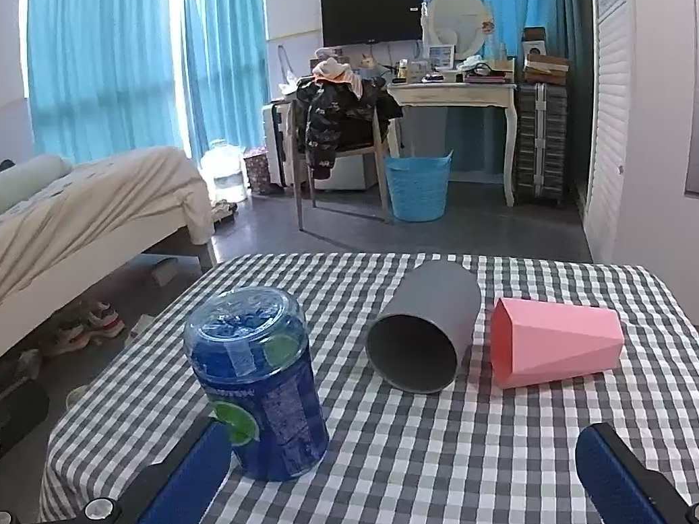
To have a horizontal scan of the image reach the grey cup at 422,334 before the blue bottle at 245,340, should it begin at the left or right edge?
Right.

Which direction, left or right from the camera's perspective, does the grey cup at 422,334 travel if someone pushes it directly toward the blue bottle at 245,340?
Left.

